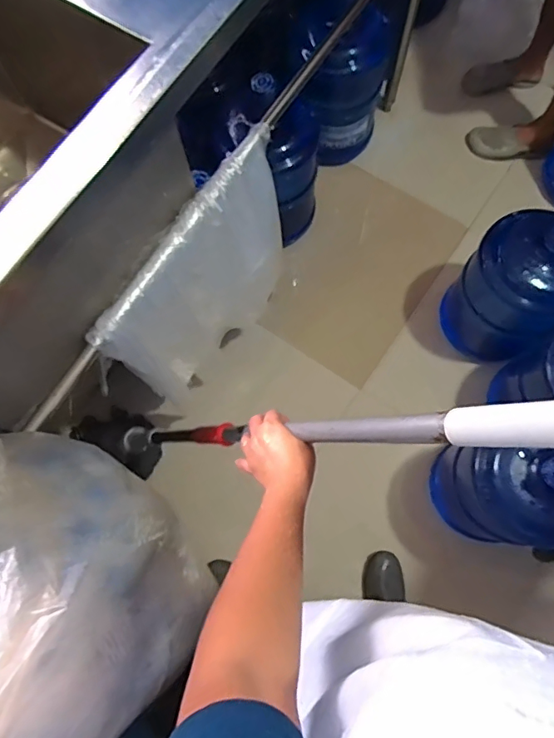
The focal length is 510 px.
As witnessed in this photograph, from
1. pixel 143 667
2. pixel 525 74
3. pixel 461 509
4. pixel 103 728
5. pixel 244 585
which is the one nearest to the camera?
pixel 244 585

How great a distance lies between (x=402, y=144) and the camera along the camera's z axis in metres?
1.58

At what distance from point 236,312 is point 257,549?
2.501 ft

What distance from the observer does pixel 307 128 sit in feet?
3.90

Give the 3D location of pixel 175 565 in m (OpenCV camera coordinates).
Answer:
(-0.178, 0.347, 0.902)

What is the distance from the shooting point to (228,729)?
0.27 m

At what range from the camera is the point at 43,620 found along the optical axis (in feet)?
1.73

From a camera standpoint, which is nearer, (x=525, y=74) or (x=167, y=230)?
(x=167, y=230)

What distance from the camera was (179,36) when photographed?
2.038 ft

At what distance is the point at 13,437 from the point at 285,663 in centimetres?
51.9

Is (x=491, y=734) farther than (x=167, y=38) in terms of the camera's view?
No

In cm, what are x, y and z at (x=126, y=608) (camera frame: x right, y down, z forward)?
(-20.3, 32.5, 69.3)

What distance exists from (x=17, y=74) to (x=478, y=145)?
1.23 m

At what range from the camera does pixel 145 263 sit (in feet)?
2.81

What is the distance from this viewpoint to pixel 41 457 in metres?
0.73

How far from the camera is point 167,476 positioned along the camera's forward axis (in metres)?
1.44

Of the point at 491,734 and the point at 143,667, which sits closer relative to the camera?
the point at 491,734

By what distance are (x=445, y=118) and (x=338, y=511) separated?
1413mm

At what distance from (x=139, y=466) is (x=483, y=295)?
0.88m

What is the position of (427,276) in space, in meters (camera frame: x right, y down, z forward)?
(0.431, -0.266, 1.469)

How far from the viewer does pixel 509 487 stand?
36.05 inches

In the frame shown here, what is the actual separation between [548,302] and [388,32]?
820mm

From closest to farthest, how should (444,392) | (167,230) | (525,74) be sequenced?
1. (167,230)
2. (444,392)
3. (525,74)
